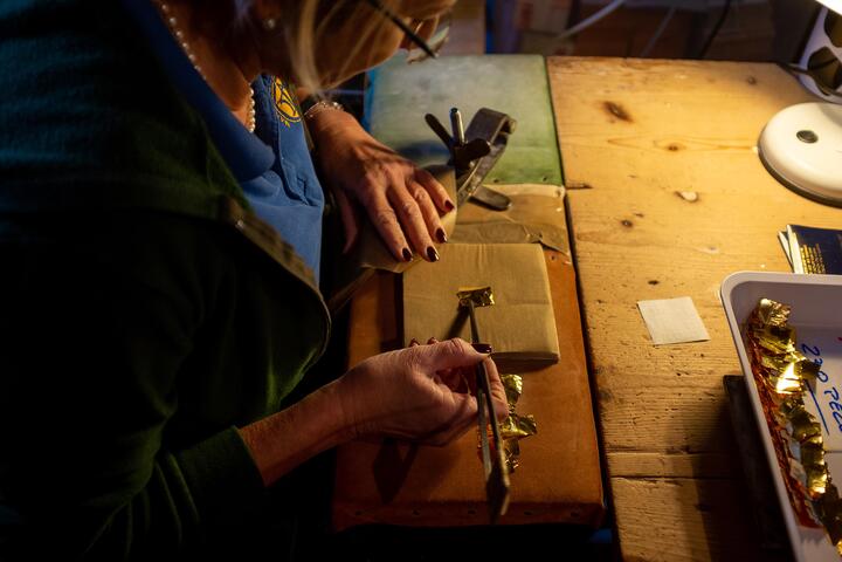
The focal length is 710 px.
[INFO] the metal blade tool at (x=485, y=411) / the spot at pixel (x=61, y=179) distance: 18.1 inches.
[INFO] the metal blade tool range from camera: 29.9 inches.
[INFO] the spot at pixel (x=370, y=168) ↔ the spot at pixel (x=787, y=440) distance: 23.3 inches.
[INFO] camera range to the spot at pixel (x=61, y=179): 21.8 inches.
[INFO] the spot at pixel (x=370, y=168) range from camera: 37.6 inches.
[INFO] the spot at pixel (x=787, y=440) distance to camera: 29.8 inches.
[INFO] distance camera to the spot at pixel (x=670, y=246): 37.9 inches.
